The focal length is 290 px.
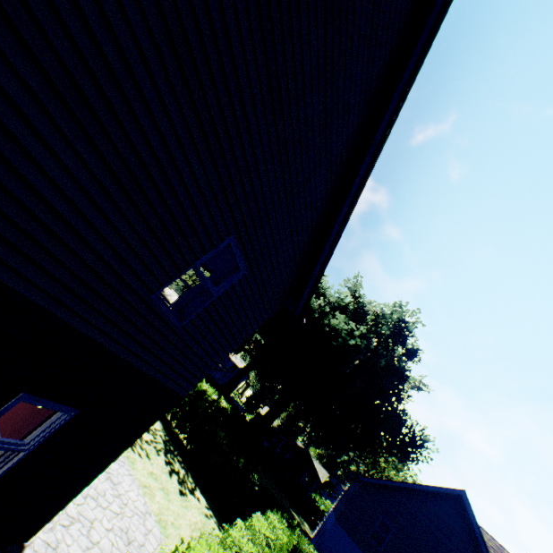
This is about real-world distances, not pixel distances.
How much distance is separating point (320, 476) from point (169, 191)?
7516 centimetres

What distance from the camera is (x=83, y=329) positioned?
3742 mm

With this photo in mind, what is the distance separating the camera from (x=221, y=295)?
17.8 ft

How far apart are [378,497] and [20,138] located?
27.1 metres

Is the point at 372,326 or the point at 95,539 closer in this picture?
the point at 95,539

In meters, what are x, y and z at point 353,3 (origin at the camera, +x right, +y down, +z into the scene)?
(1.08, -3.84, 4.06)

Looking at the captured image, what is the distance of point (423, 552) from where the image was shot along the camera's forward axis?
18867 mm

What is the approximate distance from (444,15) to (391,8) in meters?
1.03

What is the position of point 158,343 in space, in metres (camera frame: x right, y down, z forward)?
(-2.03, 1.15, 4.89)

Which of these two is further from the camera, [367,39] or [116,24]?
[367,39]

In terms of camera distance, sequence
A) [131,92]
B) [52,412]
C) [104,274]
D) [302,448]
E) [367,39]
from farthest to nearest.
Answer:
[302,448]
[52,412]
[367,39]
[104,274]
[131,92]

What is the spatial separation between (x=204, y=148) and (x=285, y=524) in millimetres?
15930

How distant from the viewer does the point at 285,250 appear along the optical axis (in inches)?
243

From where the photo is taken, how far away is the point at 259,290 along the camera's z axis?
6.29 m

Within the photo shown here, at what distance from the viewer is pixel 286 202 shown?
17.5ft

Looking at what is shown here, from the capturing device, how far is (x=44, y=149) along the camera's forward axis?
254 cm

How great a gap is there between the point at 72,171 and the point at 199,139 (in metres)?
1.43

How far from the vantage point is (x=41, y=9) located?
6.97 feet

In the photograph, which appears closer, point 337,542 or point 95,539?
point 95,539

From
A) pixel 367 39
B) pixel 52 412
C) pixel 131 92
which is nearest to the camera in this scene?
pixel 131 92

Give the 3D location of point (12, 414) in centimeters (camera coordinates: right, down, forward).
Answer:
(-610, 318, 652)

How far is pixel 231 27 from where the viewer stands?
3.10m

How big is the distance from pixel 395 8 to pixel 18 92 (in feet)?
18.0
